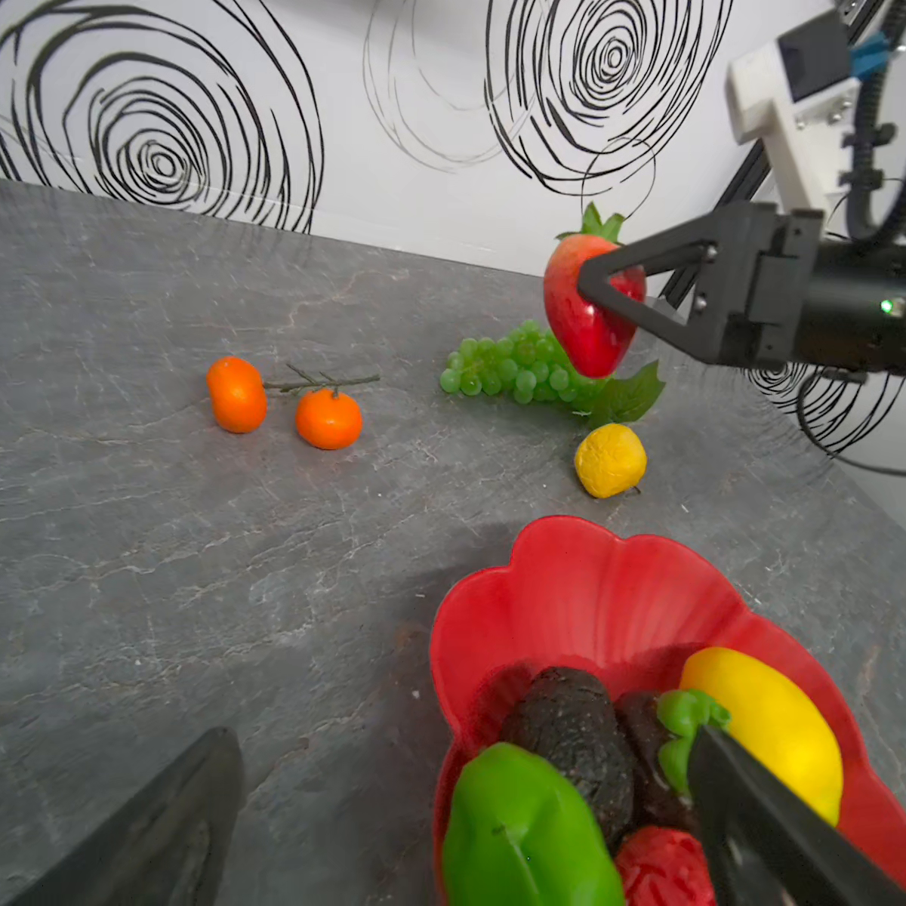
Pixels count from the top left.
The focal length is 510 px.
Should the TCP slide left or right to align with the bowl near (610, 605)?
right
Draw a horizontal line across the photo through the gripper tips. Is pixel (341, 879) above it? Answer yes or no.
no
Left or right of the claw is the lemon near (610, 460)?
right
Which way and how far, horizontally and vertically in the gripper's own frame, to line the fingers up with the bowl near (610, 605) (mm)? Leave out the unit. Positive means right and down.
+91, +127
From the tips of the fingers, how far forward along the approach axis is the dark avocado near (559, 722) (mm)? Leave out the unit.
79
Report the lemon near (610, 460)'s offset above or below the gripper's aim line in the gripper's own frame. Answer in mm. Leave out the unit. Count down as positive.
+87
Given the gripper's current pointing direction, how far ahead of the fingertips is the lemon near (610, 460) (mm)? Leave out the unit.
285
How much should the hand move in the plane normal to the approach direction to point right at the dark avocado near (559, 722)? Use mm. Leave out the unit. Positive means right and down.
+40, +95
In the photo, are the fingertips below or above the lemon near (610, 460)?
below
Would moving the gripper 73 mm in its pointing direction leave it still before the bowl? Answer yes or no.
yes
